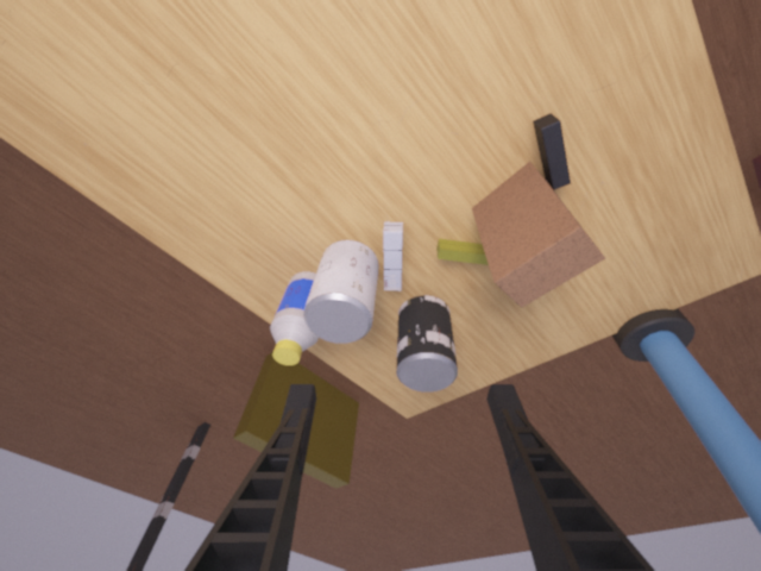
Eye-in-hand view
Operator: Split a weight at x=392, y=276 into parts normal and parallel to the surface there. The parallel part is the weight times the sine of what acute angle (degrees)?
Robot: about 0°
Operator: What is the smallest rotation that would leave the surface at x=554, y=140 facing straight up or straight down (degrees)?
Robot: about 0°
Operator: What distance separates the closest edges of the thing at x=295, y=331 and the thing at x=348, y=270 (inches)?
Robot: about 0.4 inches
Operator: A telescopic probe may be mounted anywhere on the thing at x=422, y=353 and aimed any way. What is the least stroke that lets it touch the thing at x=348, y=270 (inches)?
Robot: about 2.3 inches
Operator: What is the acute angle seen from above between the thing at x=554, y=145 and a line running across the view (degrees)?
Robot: about 64°
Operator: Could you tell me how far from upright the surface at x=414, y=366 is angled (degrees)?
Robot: about 89°
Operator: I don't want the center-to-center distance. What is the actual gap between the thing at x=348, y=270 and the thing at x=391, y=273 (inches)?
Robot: about 0.3 inches
